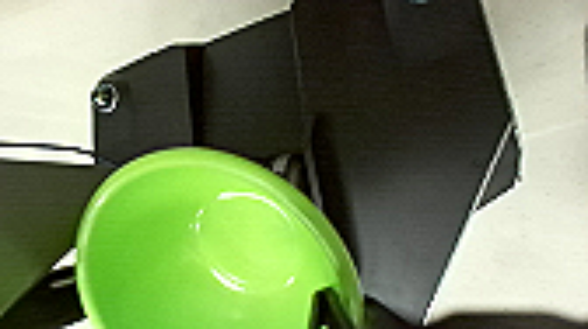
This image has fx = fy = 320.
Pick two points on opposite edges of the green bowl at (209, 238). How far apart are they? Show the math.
Actual span ≈ 12.7 cm
Opposite edges: (78, 238), (341, 238)
Apparent span = 341 − 78 = 263 px
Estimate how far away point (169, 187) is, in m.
0.160
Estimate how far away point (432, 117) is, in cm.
37.1
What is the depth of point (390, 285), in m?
0.363
